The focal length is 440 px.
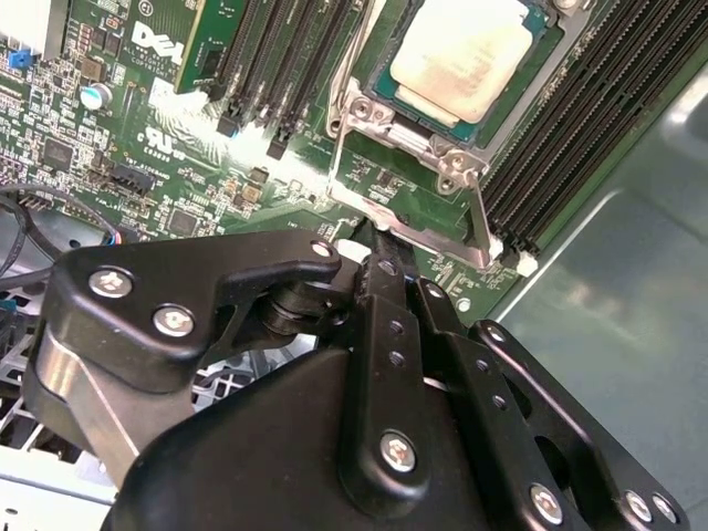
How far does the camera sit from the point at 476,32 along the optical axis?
0.159m

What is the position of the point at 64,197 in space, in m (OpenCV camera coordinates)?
(-0.131, -0.030, 0.198)

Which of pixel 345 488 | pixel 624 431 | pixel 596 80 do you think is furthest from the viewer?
pixel 596 80

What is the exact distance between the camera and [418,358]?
0.087m

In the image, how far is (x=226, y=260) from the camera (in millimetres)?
91

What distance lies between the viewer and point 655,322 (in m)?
0.153

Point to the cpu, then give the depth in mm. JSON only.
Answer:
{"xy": [465, 50], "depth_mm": 162}

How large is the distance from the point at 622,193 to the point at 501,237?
54 millimetres

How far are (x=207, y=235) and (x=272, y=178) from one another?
0.044 m

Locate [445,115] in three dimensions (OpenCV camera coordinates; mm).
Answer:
(37, -59, 176)

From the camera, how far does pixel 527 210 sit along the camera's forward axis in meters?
0.202

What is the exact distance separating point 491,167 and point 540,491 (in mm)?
151

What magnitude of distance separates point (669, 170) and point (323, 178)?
14.0 centimetres

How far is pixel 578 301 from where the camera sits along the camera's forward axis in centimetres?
18.9

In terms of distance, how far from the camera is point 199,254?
0.288 feet

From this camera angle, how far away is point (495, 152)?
18.9cm

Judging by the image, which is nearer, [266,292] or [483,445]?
[483,445]

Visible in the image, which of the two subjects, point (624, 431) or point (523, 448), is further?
point (624, 431)
